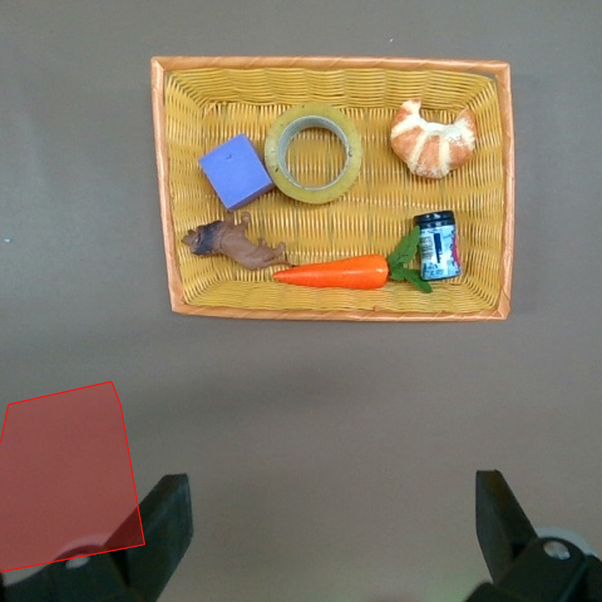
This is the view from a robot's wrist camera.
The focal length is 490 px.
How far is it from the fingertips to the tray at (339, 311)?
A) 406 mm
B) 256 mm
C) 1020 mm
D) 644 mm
A
